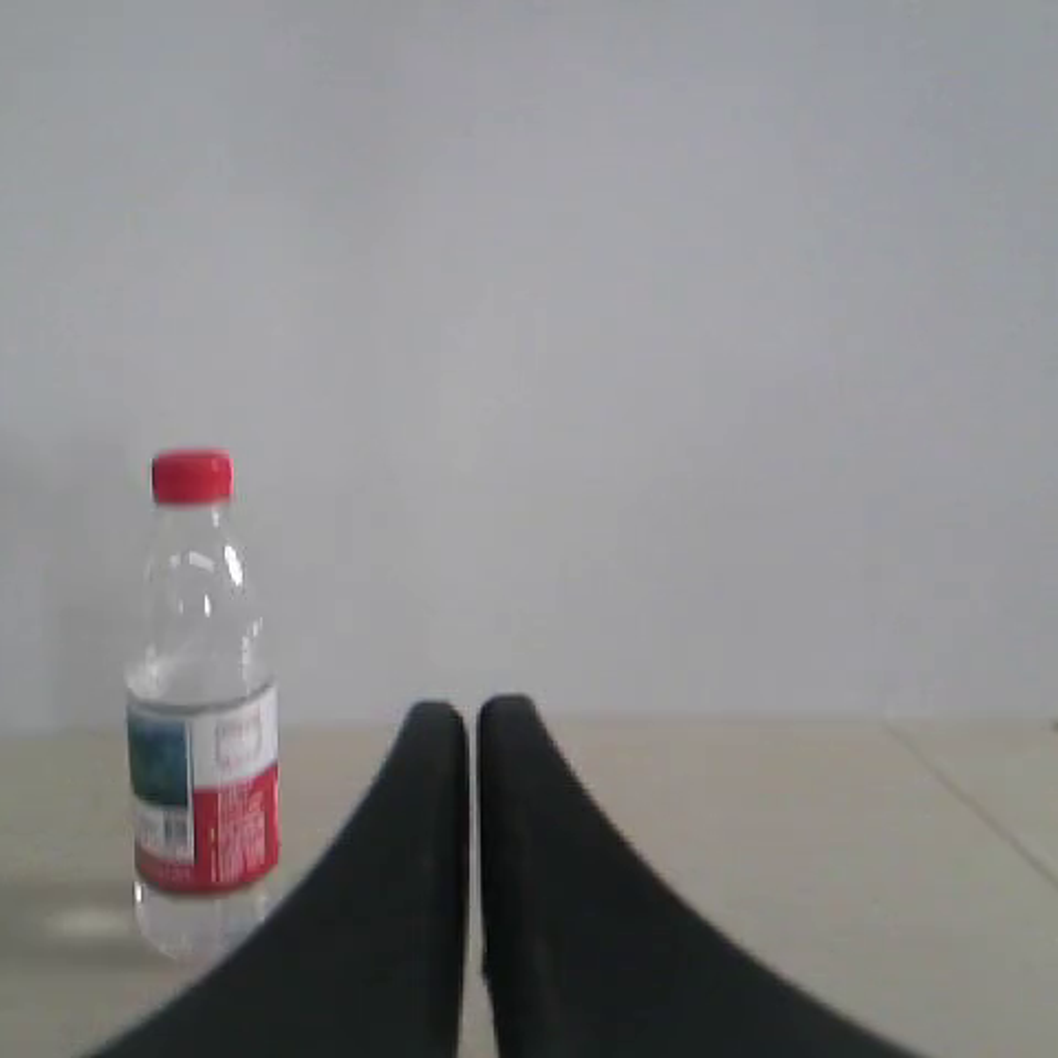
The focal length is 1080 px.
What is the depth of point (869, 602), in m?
0.71
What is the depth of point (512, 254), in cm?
61.2
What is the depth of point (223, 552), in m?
0.44
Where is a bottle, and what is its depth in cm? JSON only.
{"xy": [203, 739], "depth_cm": 44.2}
